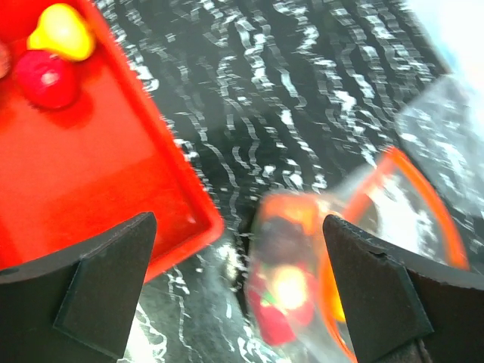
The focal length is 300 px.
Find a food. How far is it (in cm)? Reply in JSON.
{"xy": [46, 79], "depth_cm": 38.2}
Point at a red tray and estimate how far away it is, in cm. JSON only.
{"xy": [88, 165], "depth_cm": 42.9}
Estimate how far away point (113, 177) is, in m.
0.432
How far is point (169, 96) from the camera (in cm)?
48.0
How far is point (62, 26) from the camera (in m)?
0.404
